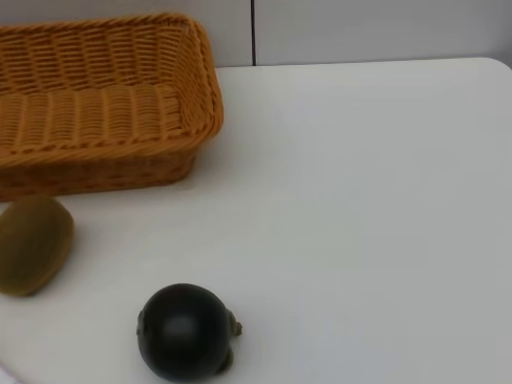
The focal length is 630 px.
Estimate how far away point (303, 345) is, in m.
0.443
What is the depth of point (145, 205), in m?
0.532
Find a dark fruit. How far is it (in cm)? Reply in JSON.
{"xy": [186, 329], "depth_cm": 38.6}
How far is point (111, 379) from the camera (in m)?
0.423
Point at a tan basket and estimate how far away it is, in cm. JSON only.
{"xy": [104, 104], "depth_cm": 60.4}
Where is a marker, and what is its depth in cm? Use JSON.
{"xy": [2, 382], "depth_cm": 40.7}
